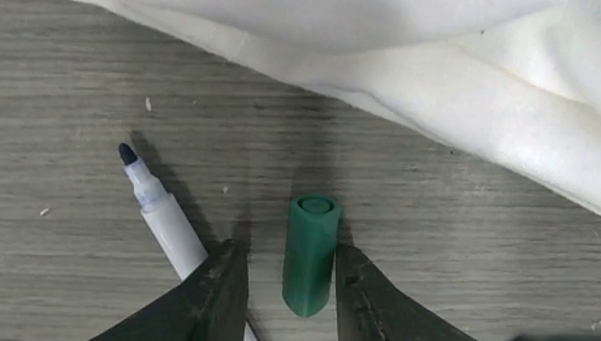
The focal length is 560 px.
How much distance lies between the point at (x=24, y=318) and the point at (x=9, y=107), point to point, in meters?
That's roughly 0.065m.
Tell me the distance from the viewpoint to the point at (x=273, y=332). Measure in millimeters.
The camera is 162mm from the point at (x=273, y=332).
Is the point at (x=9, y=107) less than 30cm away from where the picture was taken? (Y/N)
Y
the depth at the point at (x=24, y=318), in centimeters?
16.1cm or so.
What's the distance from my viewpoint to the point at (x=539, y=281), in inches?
It's roughly 6.0in from the lens.
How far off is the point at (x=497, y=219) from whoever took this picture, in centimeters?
About 14.4cm from the camera.
